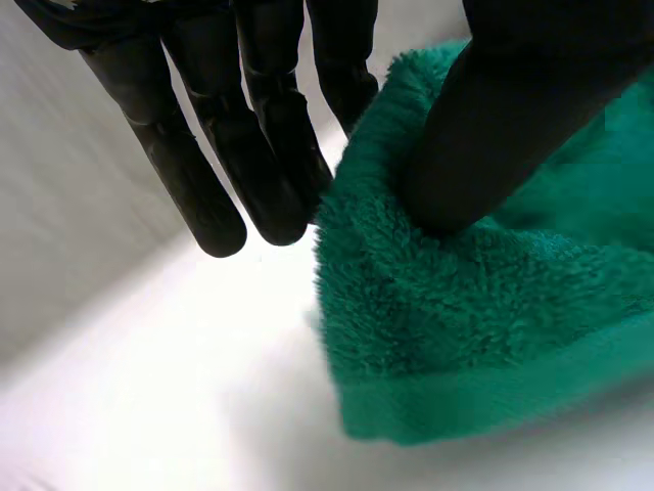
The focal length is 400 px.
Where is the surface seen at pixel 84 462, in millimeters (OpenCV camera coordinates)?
(-161, 142, 263)

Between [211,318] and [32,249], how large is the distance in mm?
336

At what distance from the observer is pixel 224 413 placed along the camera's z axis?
0.793ft

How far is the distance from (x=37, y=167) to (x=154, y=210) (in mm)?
151

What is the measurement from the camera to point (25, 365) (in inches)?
17.45

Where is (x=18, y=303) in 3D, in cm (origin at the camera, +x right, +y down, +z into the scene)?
(-39.5, 7.0, 50.8)

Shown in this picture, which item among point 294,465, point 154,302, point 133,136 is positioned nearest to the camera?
point 294,465

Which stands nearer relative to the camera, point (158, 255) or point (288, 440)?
point (288, 440)

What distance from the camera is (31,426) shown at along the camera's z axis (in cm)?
33.0

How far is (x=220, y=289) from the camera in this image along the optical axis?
37.1cm

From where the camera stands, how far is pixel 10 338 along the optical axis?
0.507 m

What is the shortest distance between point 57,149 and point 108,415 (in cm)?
38.2

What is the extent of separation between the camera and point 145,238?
59.3 cm

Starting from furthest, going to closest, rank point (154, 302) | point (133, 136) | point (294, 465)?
point (133, 136), point (154, 302), point (294, 465)

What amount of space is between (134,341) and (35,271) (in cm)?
25.6

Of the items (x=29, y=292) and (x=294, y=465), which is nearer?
(x=294, y=465)

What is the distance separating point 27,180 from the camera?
497mm

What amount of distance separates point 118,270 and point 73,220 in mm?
89

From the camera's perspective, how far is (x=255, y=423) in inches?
8.86

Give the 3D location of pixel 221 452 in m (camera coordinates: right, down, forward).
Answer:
(-0.059, 0.112, 0.219)

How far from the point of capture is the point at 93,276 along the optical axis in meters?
0.557

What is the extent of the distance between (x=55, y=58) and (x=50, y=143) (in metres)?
0.105

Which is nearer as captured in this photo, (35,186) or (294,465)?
(294,465)
